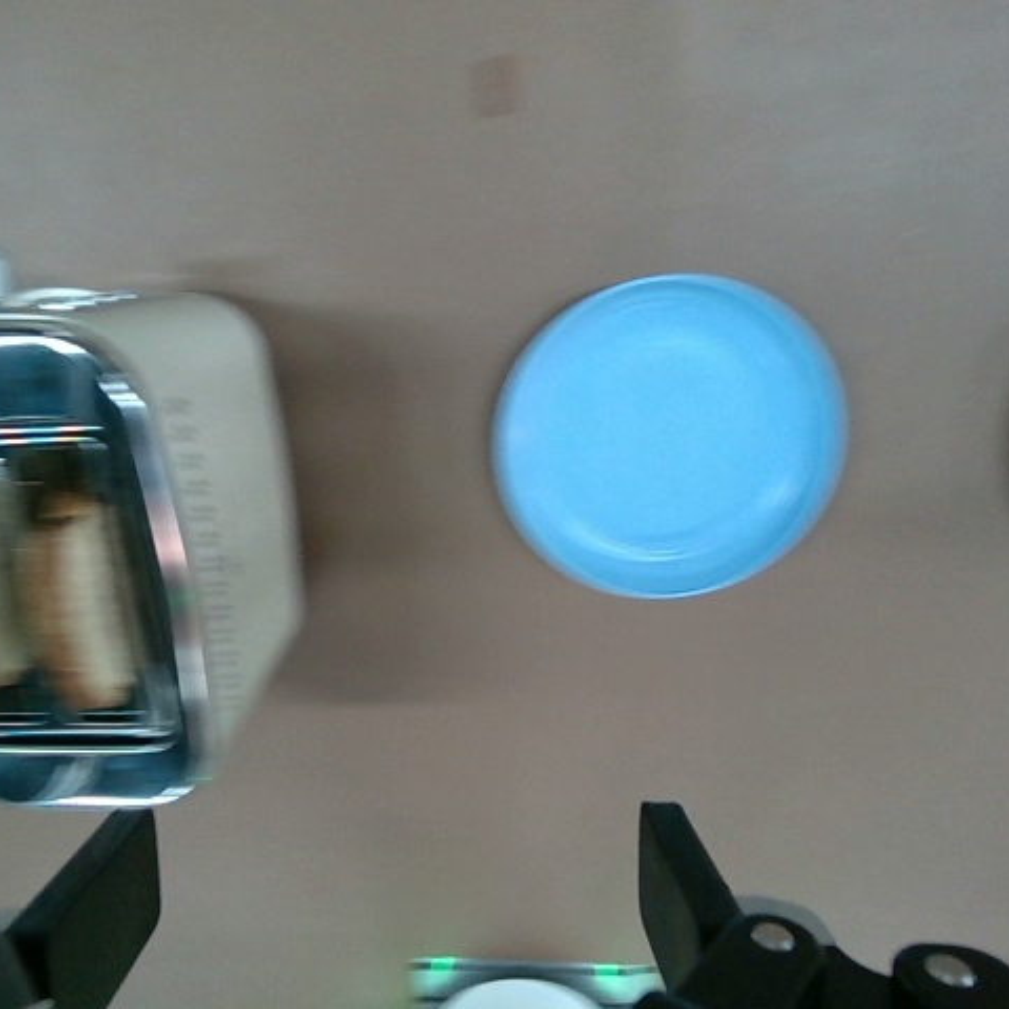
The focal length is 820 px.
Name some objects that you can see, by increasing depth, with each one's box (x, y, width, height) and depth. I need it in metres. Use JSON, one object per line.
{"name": "bread slice", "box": [19, 492, 120, 219], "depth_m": 0.351}
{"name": "blue plate", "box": [494, 275, 351, 322], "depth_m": 0.500}

